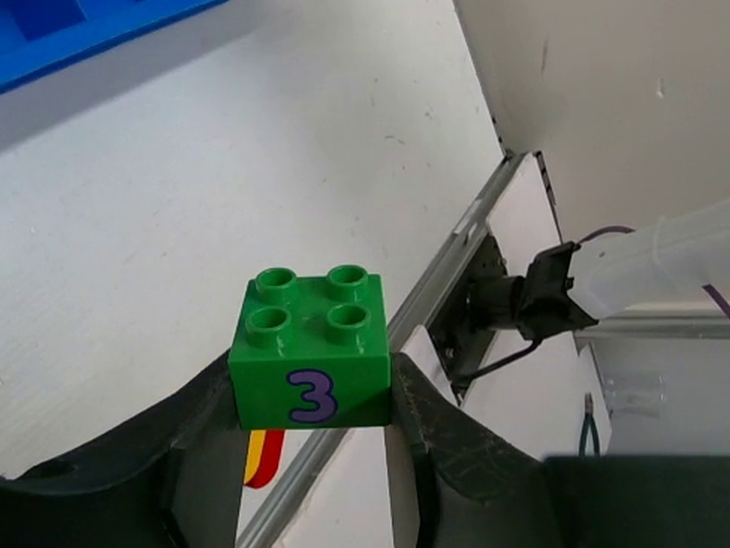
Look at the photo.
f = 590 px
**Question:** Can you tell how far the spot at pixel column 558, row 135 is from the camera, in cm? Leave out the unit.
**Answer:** 86.4

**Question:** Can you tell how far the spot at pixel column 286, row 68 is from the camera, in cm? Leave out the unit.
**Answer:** 48.6

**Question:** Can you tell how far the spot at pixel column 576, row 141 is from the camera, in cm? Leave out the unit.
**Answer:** 85.7

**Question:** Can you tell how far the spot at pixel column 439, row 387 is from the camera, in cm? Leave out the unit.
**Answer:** 63.7

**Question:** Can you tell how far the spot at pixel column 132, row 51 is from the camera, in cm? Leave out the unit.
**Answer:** 37.3

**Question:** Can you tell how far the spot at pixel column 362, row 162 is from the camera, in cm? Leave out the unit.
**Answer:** 56.1

